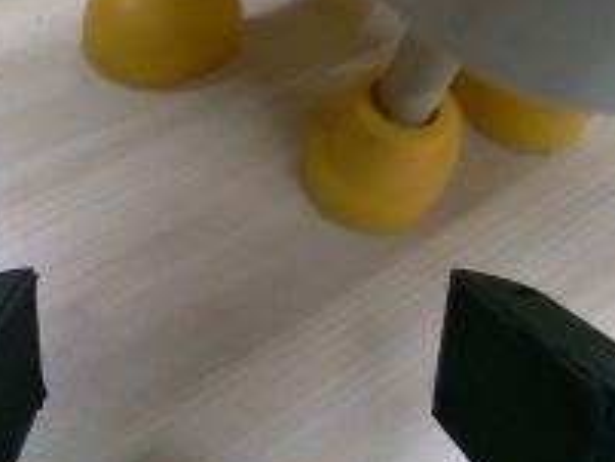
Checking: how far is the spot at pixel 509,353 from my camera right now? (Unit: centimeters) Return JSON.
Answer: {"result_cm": 9.0}
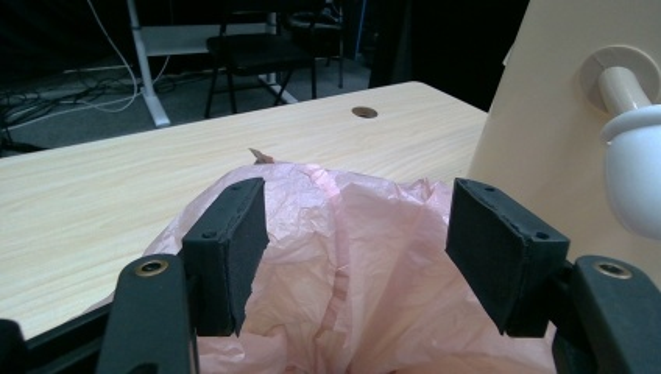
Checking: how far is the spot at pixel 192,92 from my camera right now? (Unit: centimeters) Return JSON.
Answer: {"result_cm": 209.0}
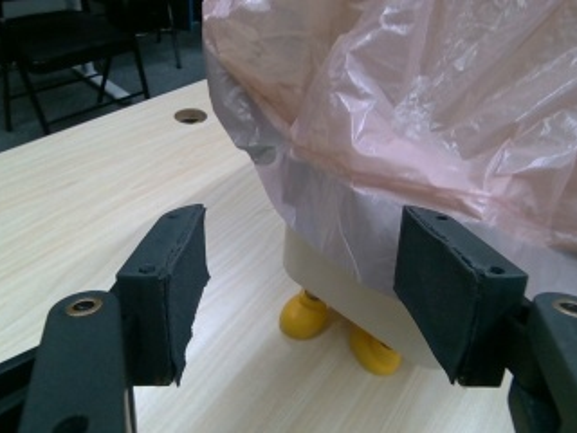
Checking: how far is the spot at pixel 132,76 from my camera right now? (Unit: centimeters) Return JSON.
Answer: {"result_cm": 205.6}
